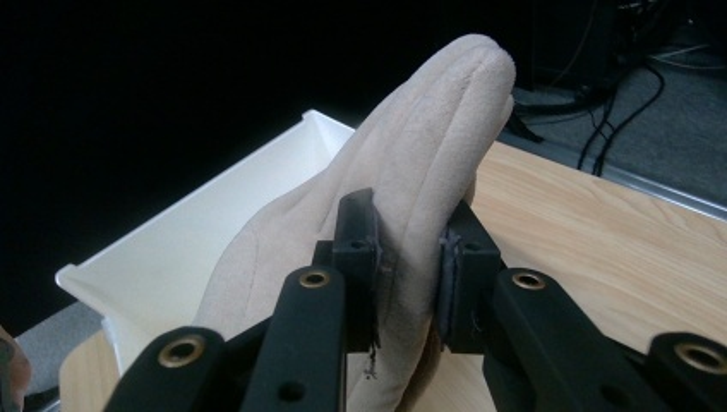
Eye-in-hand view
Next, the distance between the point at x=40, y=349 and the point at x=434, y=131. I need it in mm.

They're about 1822 mm apart.

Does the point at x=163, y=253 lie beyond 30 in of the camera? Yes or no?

no

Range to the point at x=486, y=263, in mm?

Looks like 75 mm.

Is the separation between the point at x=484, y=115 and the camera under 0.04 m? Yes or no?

no

